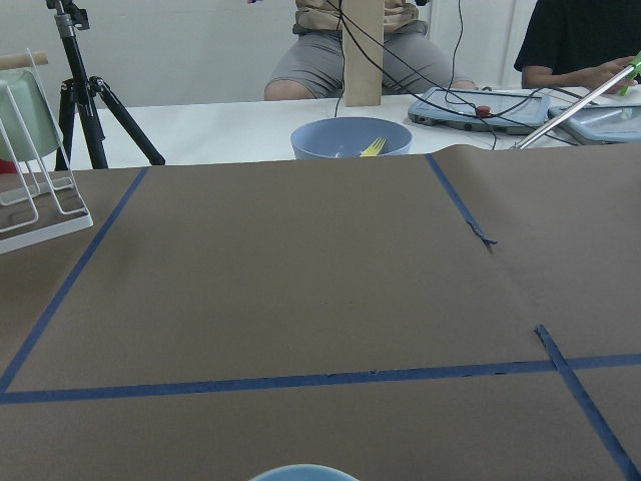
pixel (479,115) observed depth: 101.0 cm
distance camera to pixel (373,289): 41.2 cm
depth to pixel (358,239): 48.1 cm
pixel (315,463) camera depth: 27.7 cm
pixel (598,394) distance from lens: 31.0 cm
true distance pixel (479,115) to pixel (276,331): 81.9 cm
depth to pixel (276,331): 37.2 cm
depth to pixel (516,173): 60.3 cm
